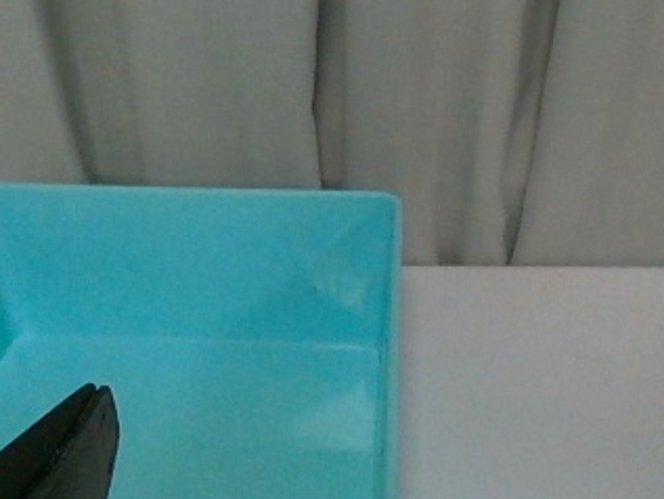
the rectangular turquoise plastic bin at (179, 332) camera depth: 50.0 cm
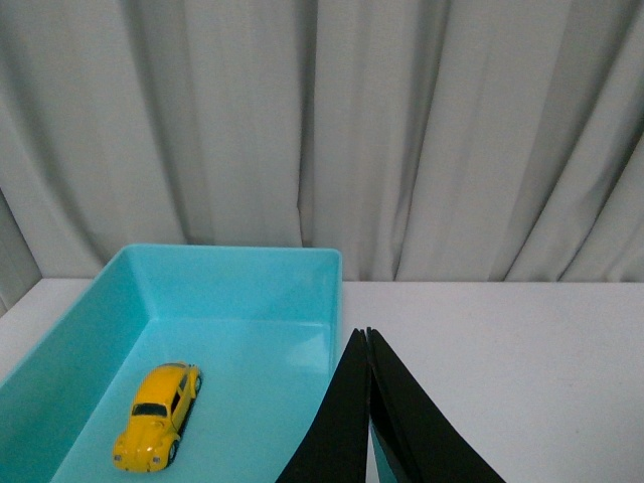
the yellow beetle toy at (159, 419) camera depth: 32.9 cm
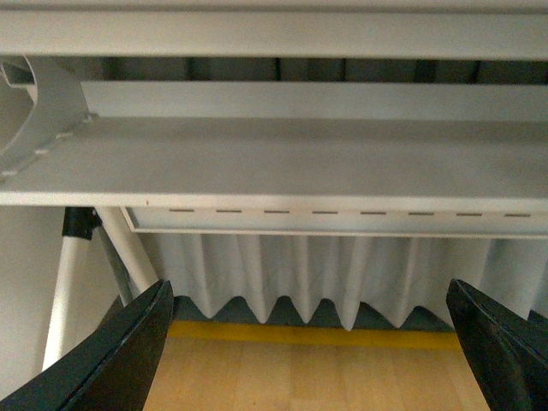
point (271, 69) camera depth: 62.0 cm
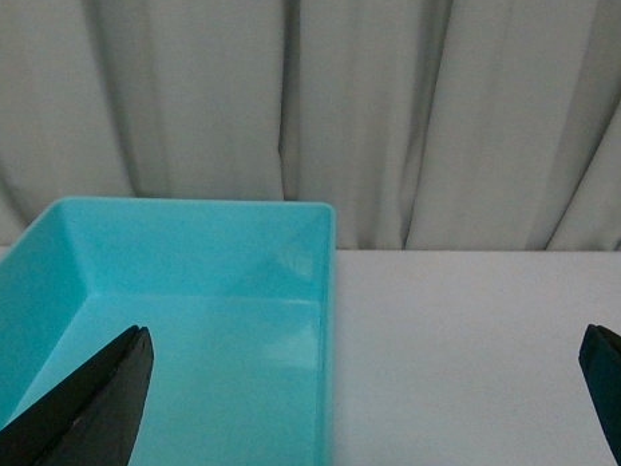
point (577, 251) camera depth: 57.4 cm
